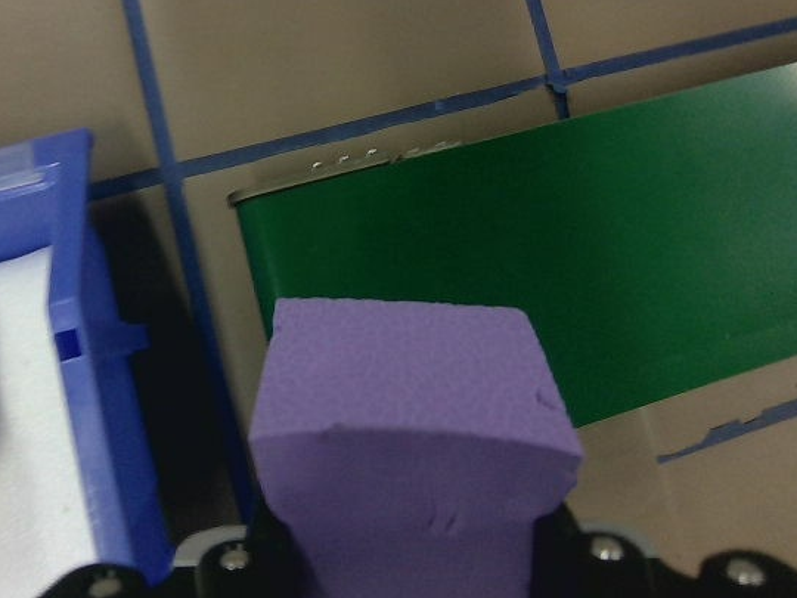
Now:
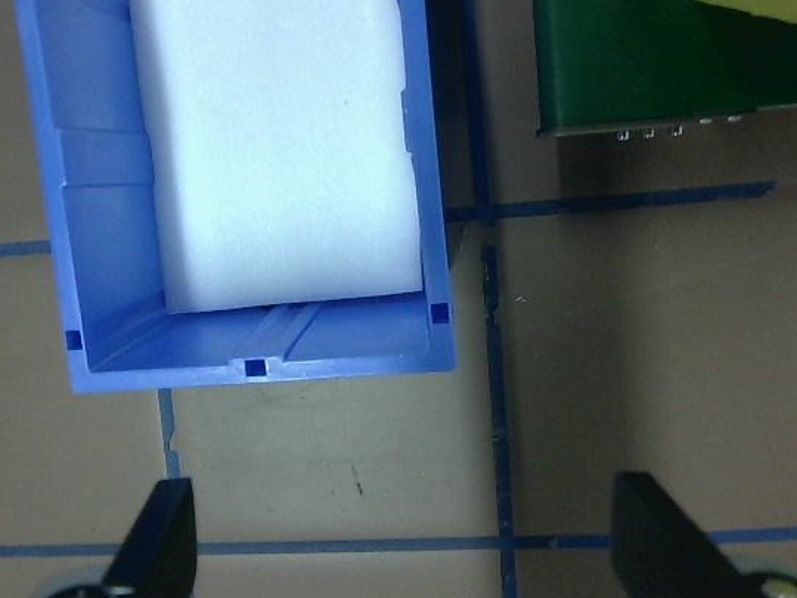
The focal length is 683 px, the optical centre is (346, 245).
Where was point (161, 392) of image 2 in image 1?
out of view
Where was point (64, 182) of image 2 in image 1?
out of view
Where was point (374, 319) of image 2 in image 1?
out of view
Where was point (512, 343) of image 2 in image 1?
out of view
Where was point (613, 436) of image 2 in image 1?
out of view
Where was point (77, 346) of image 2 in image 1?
out of view
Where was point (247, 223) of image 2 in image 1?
out of view
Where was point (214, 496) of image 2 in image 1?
out of view
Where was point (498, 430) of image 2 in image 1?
out of view
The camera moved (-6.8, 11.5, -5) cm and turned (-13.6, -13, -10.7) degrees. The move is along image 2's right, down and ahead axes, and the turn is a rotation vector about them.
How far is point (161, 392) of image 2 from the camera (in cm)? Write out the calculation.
Same point in image 1: out of view, so can't triangulate
Depth by eye ≈ 50.7 cm
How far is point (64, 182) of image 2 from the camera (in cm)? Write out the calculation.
Same point in image 1: out of view, so can't triangulate
Depth by eye ≈ 35.0 cm
